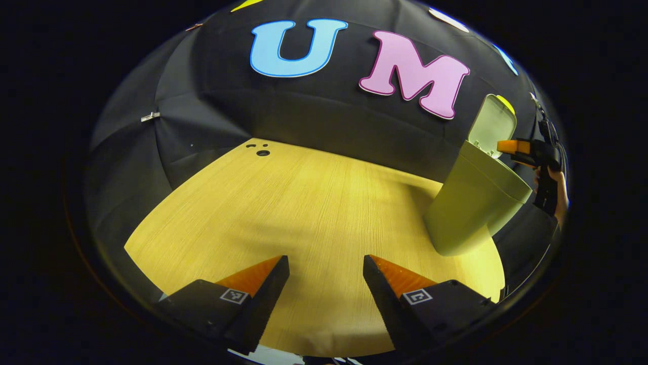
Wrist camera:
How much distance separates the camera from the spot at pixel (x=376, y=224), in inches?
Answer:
Somewhere near 15.8 in.
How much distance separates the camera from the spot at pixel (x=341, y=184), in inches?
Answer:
Somewhere near 20.5 in.
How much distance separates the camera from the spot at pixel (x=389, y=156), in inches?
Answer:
Somewhere near 23.5 in.
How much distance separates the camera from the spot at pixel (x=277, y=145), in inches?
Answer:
Somewhere near 26.3 in.
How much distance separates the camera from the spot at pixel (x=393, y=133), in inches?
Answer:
Somewhere near 20.3 in.
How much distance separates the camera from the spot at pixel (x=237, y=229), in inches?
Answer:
Somewhere near 12.3 in.
